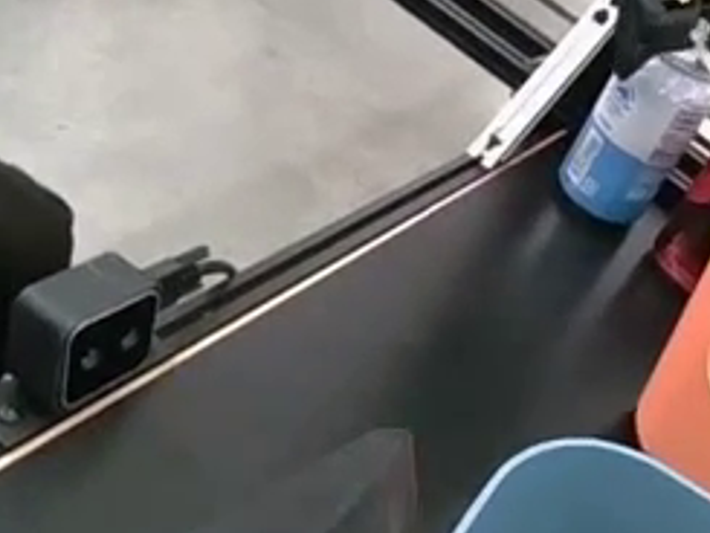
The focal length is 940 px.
depth margin the spot at pixel 192,33 over the spot at pixel 627,360: 163.2 cm.
the spot at pixel 192,33 distance from the spot at pixel 421,322: 178.2 cm.
closer one (the spot at pixel 520,406, the spot at pixel 320,24): The spot at pixel 520,406.
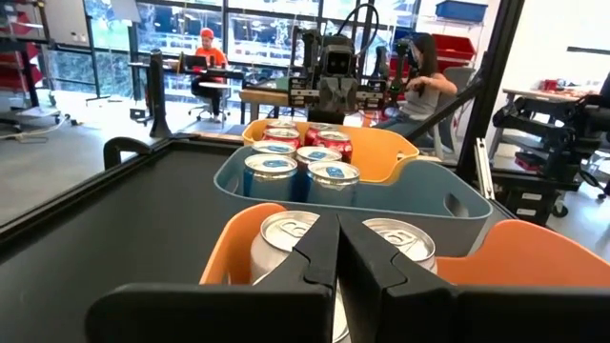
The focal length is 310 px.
depth margin the spot at pixel 358,89 over the spot at pixel 64,242: 22.9 cm.
the spot at pixel 15,248 distance from the spot at pixel 358,89: 53.2 cm.
closer one (the spot at pixel 10,190, the spot at pixel 75,82): The spot at pixel 10,190.
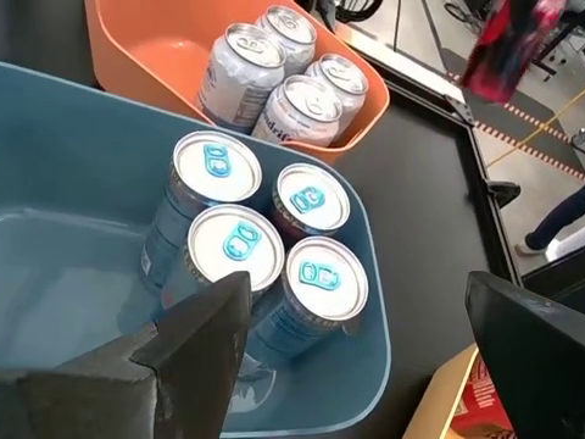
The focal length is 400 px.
depth margin the spot at pixel 95,342 over the spot at pixel 109,401: 22.6 cm.
the spot at pixel 95,342 distance from the spot at pixel 545,422: 27.7 cm.
closer one (the spot at pixel 534,128, the spot at pixel 545,422): The spot at pixel 545,422.
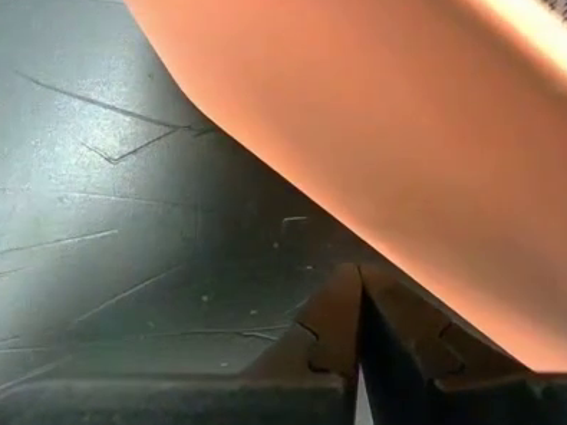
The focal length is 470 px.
depth margin the spot at pixel 327,226 over the spot at pixel 421,362: 8.8 cm.
the spot at pixel 418,339 distance from the spot at pixel 230,352: 8.8 cm.
closer one (the spot at pixel 230,352, the spot at pixel 418,339): The spot at pixel 418,339.
